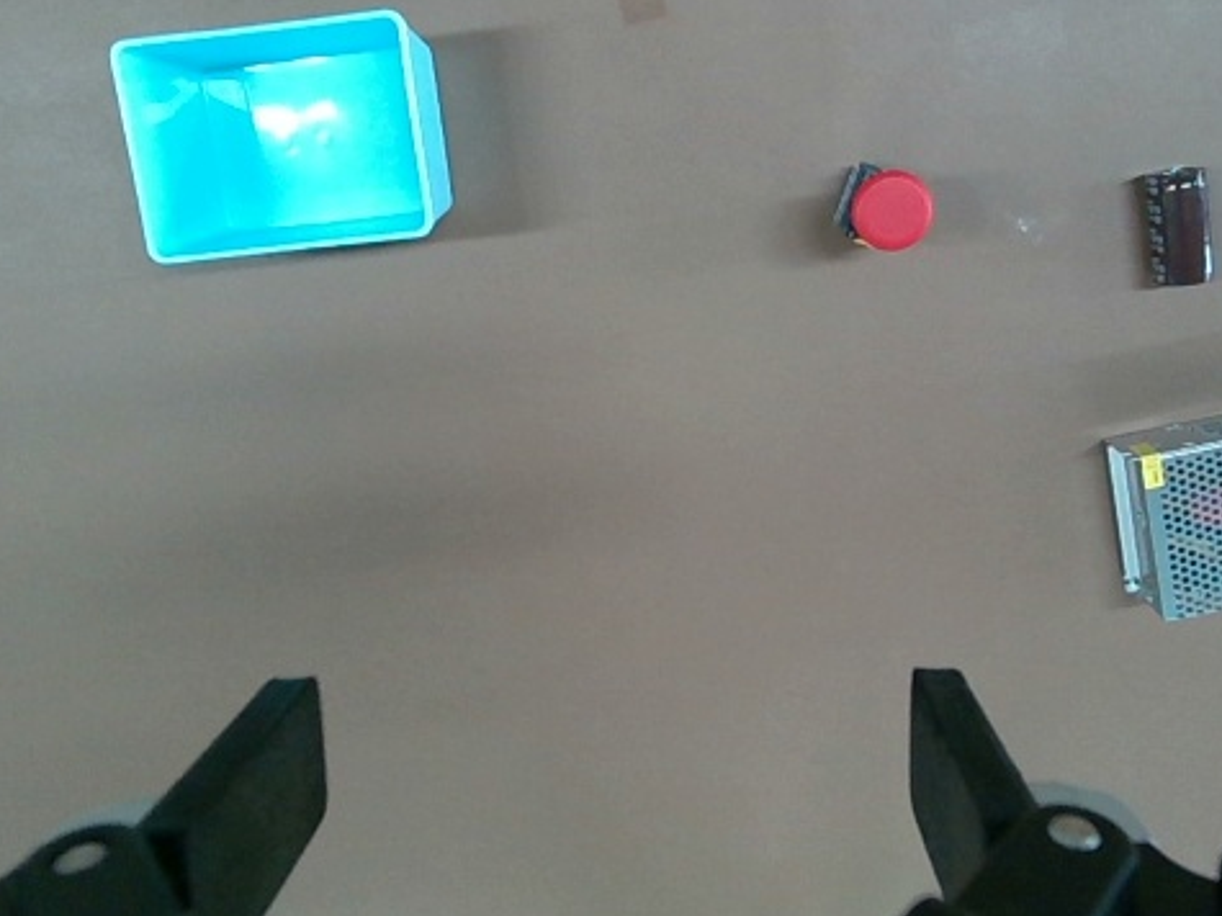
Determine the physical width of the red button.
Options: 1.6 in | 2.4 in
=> 1.6 in
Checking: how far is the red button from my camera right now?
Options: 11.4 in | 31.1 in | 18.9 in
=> 18.9 in
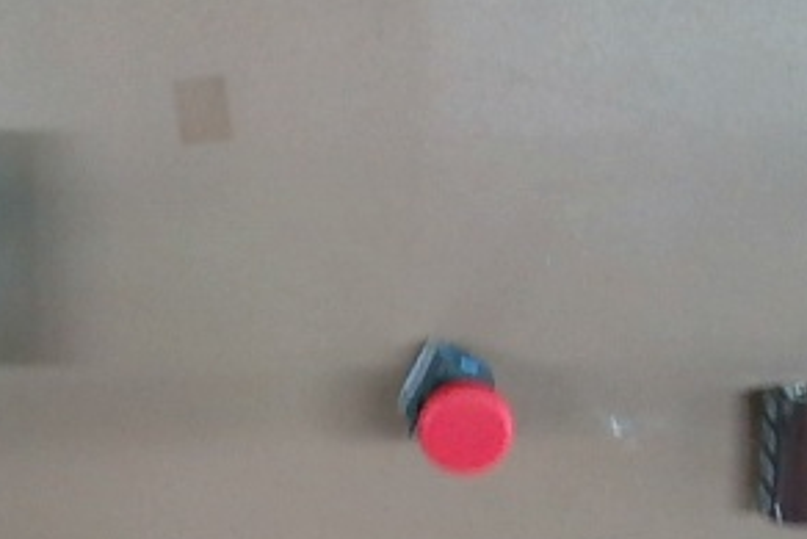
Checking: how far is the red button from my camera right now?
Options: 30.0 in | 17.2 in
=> 17.2 in
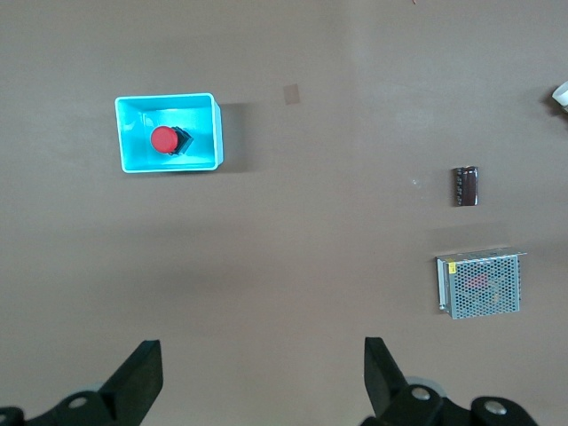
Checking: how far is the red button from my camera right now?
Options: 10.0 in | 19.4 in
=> 19.4 in
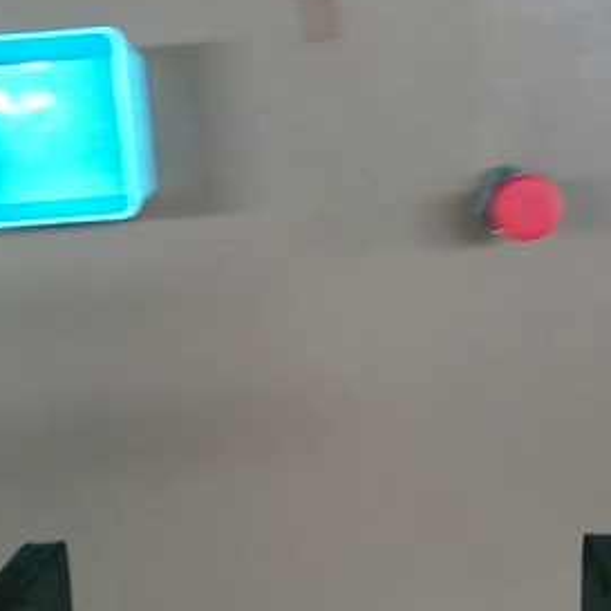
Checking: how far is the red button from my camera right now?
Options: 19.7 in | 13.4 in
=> 19.7 in
